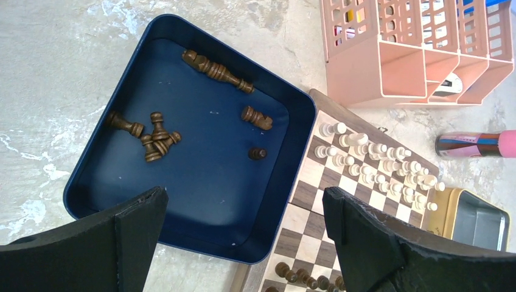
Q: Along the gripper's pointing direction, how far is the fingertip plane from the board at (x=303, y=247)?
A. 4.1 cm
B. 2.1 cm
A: A. 4.1 cm
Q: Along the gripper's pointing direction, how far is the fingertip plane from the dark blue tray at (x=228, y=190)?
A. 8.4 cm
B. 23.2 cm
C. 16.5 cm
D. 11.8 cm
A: A. 8.4 cm
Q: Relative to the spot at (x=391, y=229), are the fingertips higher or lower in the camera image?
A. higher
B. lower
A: A. higher
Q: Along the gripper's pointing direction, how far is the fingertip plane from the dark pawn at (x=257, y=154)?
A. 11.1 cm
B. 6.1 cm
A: A. 11.1 cm
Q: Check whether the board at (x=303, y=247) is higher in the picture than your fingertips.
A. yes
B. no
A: B. no
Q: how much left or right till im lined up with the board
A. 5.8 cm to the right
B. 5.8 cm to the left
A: A. 5.8 cm to the right
